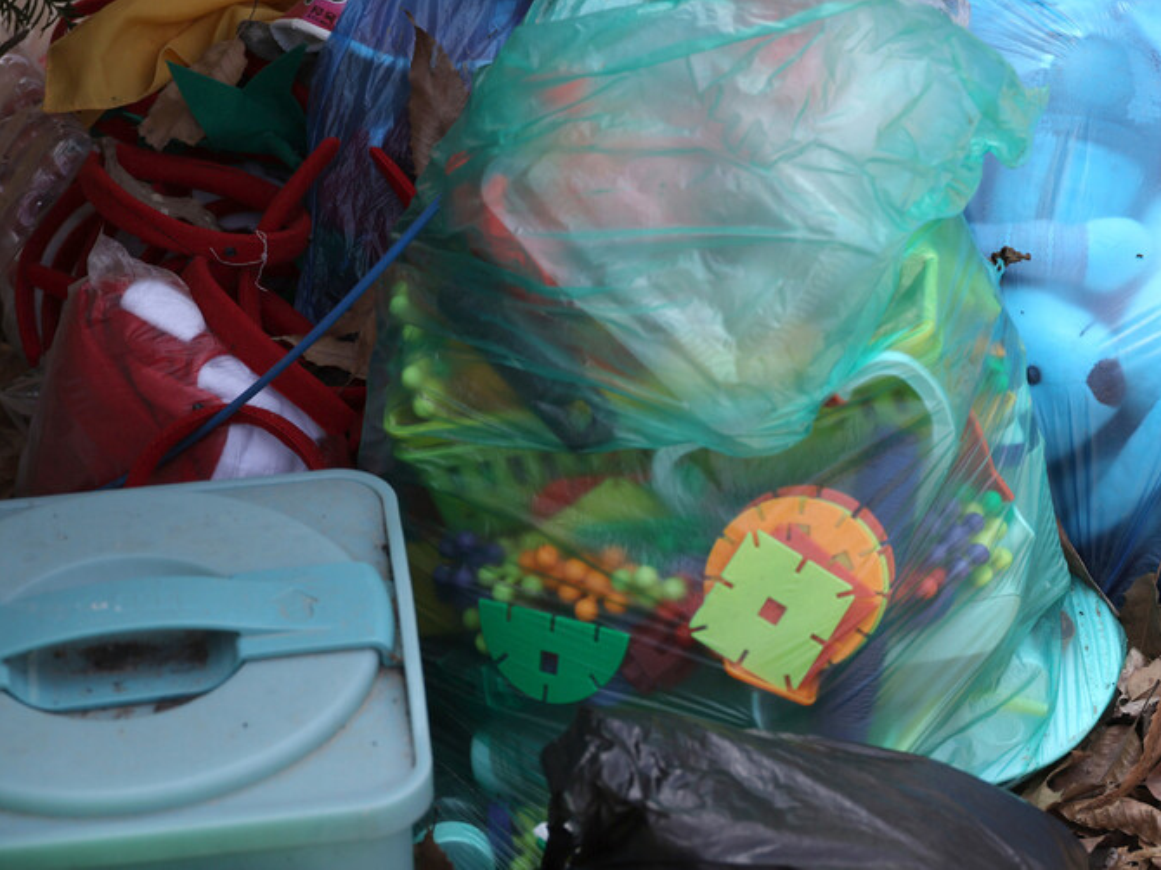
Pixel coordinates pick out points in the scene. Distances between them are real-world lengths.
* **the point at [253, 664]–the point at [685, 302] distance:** 0.3 meters
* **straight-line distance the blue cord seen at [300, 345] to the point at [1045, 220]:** 0.5 meters
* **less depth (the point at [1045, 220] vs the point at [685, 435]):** the point at [685, 435]
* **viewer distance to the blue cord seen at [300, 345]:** 1.3 meters
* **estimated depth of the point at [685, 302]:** 1.2 meters
